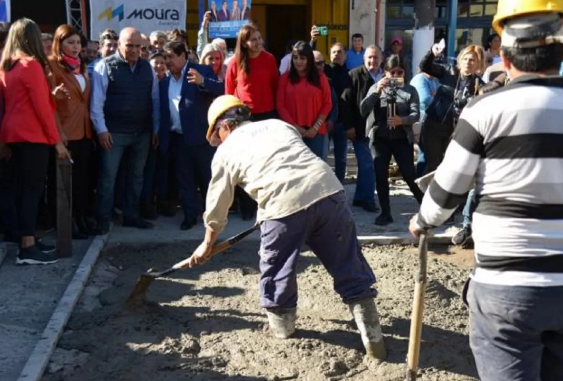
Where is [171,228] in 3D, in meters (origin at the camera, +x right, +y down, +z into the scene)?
(-1.11, 0.38, 7.02)

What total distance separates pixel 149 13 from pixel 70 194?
21.2ft

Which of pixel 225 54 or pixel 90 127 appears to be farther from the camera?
pixel 225 54

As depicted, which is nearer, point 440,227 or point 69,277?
point 69,277

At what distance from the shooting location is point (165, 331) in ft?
15.2

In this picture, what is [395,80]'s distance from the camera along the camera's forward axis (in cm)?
682

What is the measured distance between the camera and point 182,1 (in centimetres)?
1174

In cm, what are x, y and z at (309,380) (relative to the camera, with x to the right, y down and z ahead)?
(16, 108, 395)

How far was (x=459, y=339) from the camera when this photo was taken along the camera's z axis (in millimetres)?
4508

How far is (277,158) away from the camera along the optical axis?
4042mm

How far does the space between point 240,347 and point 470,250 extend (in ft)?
9.46

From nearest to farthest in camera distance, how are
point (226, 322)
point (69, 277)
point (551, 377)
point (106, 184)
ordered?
1. point (551, 377)
2. point (226, 322)
3. point (69, 277)
4. point (106, 184)

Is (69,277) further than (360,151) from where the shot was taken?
No

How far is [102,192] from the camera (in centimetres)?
668

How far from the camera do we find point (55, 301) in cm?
515

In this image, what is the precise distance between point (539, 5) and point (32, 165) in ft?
14.3

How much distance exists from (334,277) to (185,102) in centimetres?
311

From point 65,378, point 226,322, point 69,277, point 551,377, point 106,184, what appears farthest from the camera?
point 106,184

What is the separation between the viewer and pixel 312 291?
17.4 ft

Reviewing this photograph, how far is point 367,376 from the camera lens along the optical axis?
4.00 metres

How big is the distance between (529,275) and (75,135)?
4852 mm

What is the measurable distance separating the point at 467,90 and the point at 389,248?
5.50ft

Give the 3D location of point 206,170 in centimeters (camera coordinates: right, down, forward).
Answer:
(-75, -20, 694)
